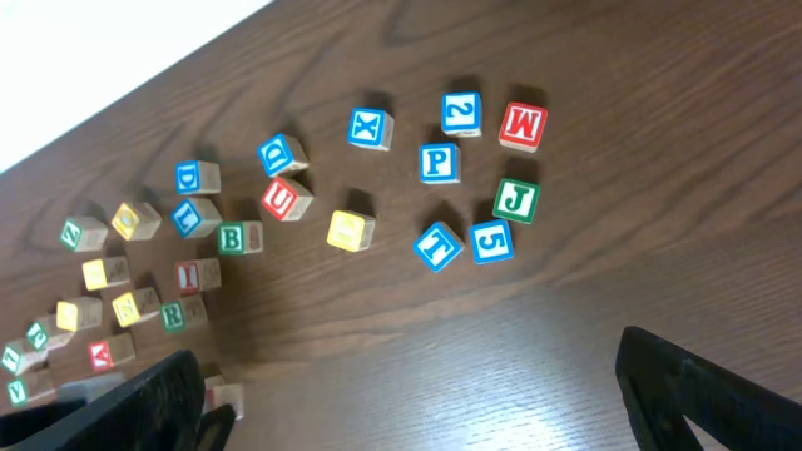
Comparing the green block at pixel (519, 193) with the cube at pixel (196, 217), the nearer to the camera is the green block.
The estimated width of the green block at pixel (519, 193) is 1.2 inches.
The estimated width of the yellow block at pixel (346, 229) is 1.2 inches.
